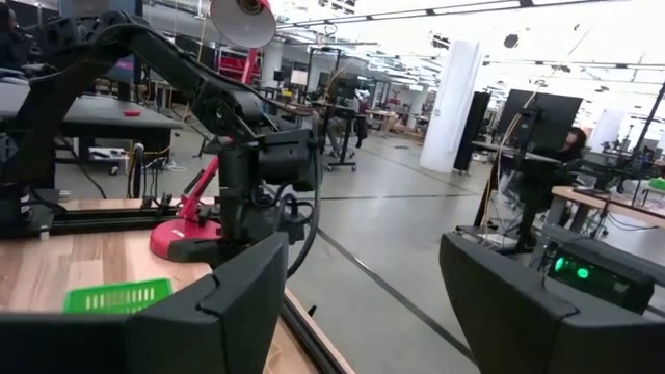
When you look at this picture and think about how far things are from the camera, which would you say is nearer, the point at [487, 95] or the person at pixel [570, 145]? Reply in plain English.
Answer:
Looks like the person at pixel [570, 145].
For this image, is the point at [616, 30] less than 7.1 m away from the camera? (yes/no)
Answer:
Yes
Estimate the real-world distance between the person at pixel [570, 145] and the point at [290, 83]. (in m) Reply in plain English.
Answer:
Around 4.04 m.
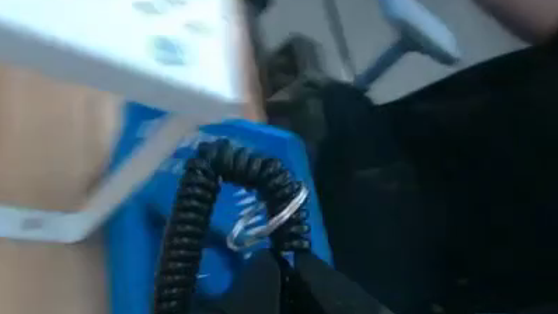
When you look at this picture and think about how far things are from the camera, which would you say is nearer, the point at [522, 246] or the point at [313, 290]? Reply in plain English.
Answer:
Looks like the point at [313, 290].
For this image, is the point at [38, 189] less than 0.1 m away from the camera? (yes/no)
Answer:
No
Estimate the real-world distance between the point at [522, 246] and the point at [313, 290]. (in m) Reply in plain English.
Answer:
Around 0.69 m.
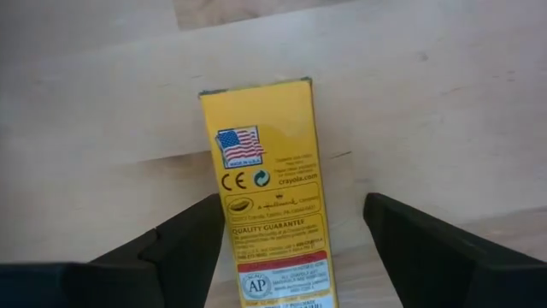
For this image, is the yellow crayon box at pixel [272, 201] less than 0.21 m away from the camera? (yes/no)
Answer:
Yes
Estimate the real-world distance between the yellow crayon box at pixel [272, 201] and the point at [271, 260]. (in m) Reply in plain English.
Answer:
Around 0.02 m.
